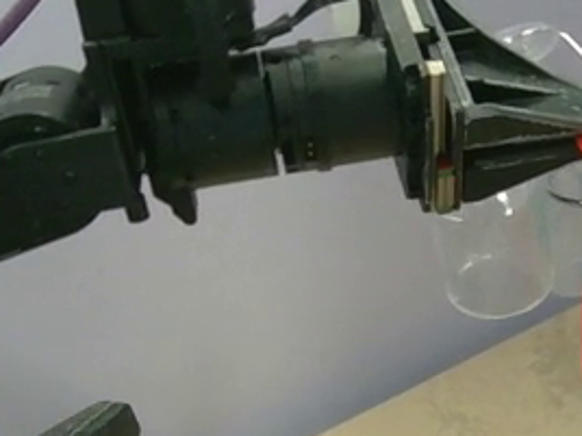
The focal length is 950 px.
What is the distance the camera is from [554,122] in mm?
400

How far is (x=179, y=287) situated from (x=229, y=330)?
6.4cm

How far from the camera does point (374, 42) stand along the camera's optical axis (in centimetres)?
42.2

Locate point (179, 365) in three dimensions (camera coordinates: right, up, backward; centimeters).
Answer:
(-9.9, -13.5, -86.6)

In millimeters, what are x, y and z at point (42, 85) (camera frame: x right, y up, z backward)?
(-105, 56, -433)

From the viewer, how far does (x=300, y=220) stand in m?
0.852

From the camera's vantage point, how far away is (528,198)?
1.712 ft

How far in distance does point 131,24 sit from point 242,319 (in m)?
0.497

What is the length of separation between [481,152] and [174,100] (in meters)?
0.133

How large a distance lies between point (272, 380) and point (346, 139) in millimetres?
514

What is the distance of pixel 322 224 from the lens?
860 mm

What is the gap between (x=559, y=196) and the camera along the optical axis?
0.517 m

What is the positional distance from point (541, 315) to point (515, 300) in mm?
390

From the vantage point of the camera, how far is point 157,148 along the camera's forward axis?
419 millimetres

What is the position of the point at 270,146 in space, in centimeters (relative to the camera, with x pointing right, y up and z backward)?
(-0.7, 3.0, -42.1)

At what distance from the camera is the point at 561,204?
53.3 centimetres

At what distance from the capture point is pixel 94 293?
82.6 centimetres

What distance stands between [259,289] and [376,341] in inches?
5.23
